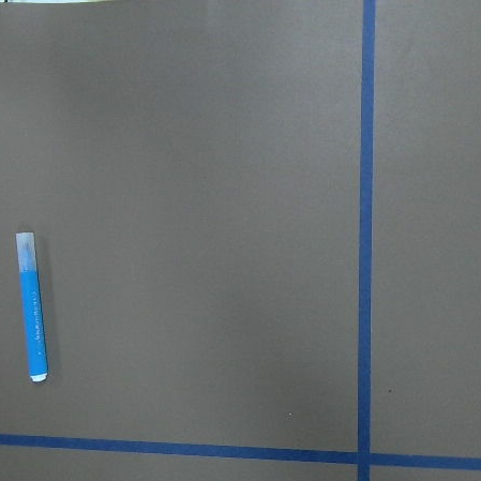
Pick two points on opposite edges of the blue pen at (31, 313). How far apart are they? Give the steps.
Physical size ~ 13.2 cm
Opposite edges: (23, 233), (39, 380)
Size in pixels = sqrt((39 - 23)**2 + (380 - 233)**2) = 148 px
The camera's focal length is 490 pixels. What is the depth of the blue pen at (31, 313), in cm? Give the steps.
Depth = focal length * physical size / size in pixels = 490 * 13.2 / 148 = 43.7 cm
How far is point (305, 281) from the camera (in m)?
0.422
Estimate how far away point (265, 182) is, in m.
0.428
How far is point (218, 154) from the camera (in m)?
0.434
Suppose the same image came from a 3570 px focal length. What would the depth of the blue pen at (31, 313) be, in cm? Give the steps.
Depth = focal length * physical size / size in pixels = 3570 * 13.2 / 148 = 318.4 cm
